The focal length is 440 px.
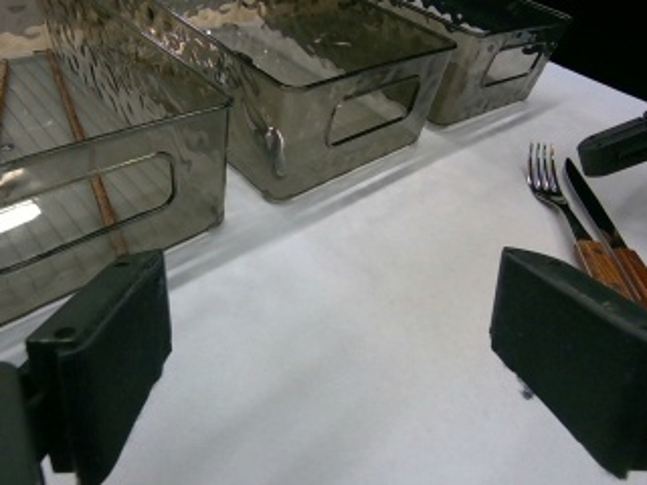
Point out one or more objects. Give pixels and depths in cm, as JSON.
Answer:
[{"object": "fork", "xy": [544, 180], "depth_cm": 33.7}]

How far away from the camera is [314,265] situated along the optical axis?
0.785 feet

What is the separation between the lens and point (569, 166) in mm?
354

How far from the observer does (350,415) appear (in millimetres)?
182

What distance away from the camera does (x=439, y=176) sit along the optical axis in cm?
32.4

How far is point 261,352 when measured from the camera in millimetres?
195

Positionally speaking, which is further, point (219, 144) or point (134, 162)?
point (219, 144)

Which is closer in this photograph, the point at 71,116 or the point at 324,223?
the point at 324,223

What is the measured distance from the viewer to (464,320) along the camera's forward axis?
230 millimetres

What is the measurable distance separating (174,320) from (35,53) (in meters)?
0.294

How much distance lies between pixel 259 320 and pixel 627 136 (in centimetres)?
26.3

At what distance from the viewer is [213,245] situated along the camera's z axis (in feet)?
0.774

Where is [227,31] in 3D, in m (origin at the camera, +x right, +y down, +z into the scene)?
(-0.100, -0.219, 0.447)

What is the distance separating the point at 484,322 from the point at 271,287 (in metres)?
0.111

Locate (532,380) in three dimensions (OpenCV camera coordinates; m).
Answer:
(0.041, 0.027, 0.088)

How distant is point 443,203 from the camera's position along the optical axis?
0.990 ft

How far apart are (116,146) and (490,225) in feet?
0.750

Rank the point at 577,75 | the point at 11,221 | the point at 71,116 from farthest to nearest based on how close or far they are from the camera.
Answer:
the point at 577,75 → the point at 71,116 → the point at 11,221
